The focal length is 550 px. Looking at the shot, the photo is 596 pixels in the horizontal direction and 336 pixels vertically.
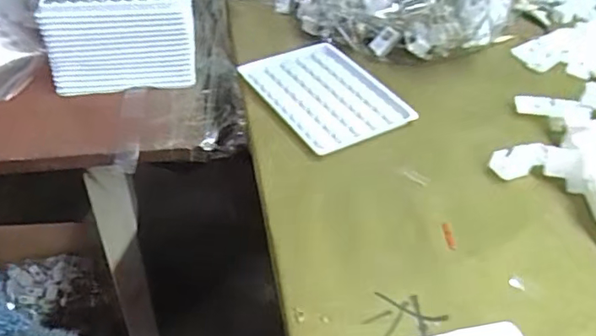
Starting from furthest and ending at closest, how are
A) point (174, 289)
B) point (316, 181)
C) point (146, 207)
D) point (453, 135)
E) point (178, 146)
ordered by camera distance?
1. point (146, 207)
2. point (174, 289)
3. point (178, 146)
4. point (453, 135)
5. point (316, 181)

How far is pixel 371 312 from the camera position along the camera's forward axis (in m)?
0.301

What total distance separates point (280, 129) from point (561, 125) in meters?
0.216

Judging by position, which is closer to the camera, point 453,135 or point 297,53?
point 453,135

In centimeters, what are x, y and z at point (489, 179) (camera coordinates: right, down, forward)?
(13.4, 0.8, 38.5)

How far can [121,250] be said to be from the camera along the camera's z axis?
2.045 ft

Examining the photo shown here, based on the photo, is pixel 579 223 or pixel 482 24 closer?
pixel 579 223

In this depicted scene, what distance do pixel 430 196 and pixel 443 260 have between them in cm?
5.5

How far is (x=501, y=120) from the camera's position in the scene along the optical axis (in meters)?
0.441

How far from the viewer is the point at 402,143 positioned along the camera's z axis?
0.406 m

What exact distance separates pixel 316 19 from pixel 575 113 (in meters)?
0.236

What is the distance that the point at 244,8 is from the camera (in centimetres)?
57.4

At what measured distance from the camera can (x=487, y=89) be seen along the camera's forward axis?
0.478m

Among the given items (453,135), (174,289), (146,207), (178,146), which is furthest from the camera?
(146,207)

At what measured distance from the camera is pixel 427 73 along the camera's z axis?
49.2 cm

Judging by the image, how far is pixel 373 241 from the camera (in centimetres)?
34.1

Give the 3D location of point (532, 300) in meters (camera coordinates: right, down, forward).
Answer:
(0.131, 0.074, 0.308)

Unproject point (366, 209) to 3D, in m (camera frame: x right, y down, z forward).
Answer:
(0.045, 0.027, 0.360)

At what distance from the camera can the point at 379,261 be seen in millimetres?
330

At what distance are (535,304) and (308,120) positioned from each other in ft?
0.667

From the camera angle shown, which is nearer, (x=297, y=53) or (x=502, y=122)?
(x=502, y=122)

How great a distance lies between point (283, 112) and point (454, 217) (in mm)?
148

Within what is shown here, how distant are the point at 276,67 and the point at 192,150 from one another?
10.0 cm
